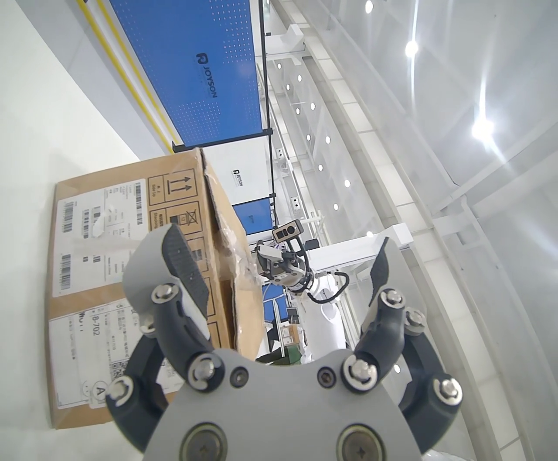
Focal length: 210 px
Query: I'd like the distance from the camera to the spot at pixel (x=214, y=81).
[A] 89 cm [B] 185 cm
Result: [B] 185 cm
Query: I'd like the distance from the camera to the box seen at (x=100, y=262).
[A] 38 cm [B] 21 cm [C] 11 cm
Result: [B] 21 cm
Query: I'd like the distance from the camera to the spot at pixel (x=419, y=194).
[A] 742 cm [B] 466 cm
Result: [A] 742 cm
